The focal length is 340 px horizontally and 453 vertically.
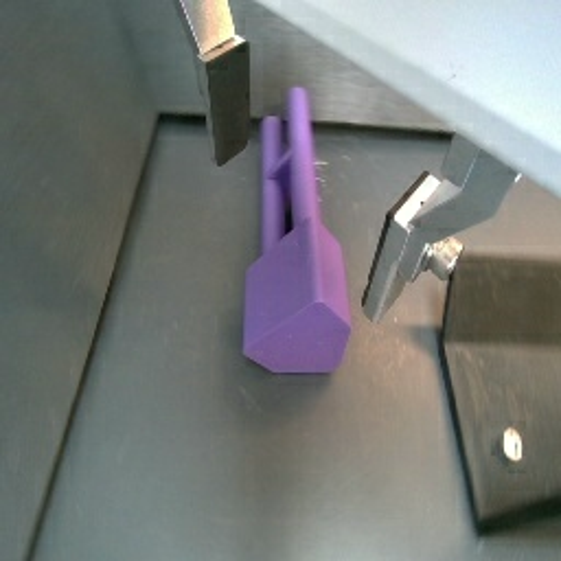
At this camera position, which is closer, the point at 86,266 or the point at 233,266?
the point at 86,266

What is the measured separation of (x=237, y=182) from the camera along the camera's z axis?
26.4 cm

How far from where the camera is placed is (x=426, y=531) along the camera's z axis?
16.6 cm

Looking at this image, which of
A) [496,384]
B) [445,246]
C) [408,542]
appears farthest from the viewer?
[496,384]

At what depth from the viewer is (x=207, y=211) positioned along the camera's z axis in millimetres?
250

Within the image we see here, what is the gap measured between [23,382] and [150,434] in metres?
0.063

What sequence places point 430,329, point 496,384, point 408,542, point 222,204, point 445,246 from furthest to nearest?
point 222,204
point 430,329
point 496,384
point 408,542
point 445,246

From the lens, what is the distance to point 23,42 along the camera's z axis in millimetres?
201

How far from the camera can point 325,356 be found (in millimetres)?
185

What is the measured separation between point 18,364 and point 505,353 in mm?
262

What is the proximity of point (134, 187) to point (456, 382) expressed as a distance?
0.752ft

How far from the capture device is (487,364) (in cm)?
19.8

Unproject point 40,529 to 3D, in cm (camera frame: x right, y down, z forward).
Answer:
(-11.0, 8.7, 16.0)

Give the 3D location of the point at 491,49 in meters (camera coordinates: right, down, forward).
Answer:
(0.039, -0.031, 0.060)

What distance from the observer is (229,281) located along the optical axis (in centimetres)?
22.4

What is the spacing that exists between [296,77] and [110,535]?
0.263 metres

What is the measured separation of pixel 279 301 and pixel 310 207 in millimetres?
49

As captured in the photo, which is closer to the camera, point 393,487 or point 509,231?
point 393,487

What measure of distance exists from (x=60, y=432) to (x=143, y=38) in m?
0.228

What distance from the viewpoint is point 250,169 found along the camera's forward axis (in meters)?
0.271

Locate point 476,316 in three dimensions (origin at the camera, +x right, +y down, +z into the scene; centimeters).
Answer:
(11.9, 1.5, 20.0)

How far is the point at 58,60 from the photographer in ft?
0.712

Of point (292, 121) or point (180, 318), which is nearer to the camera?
point (180, 318)
